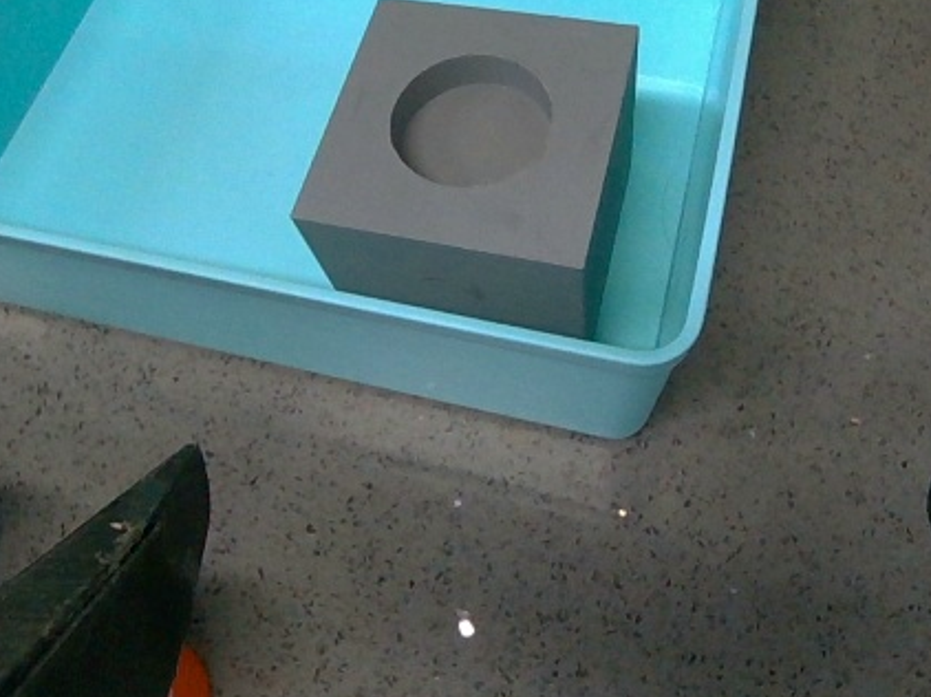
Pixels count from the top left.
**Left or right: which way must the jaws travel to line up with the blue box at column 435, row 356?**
left

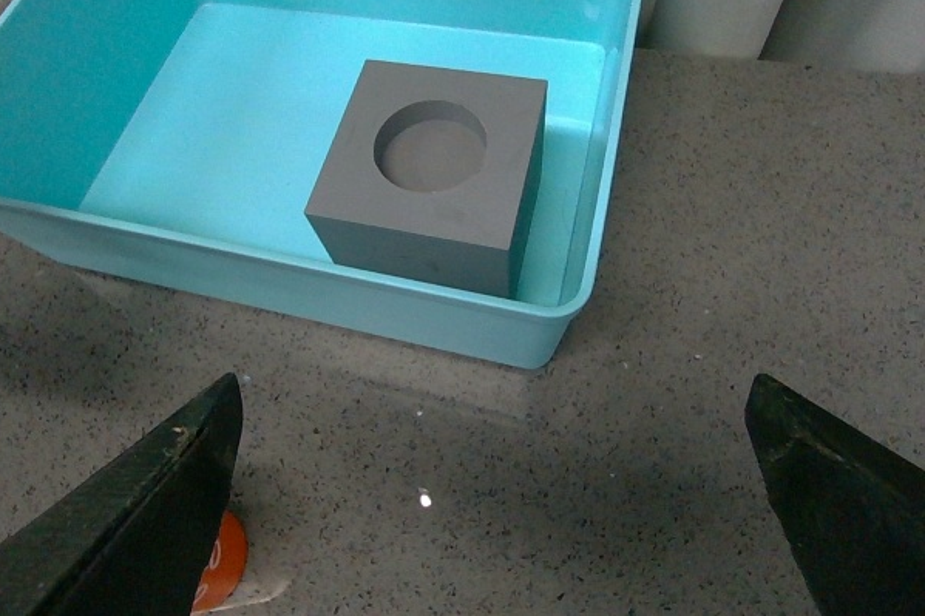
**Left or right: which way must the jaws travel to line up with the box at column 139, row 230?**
left

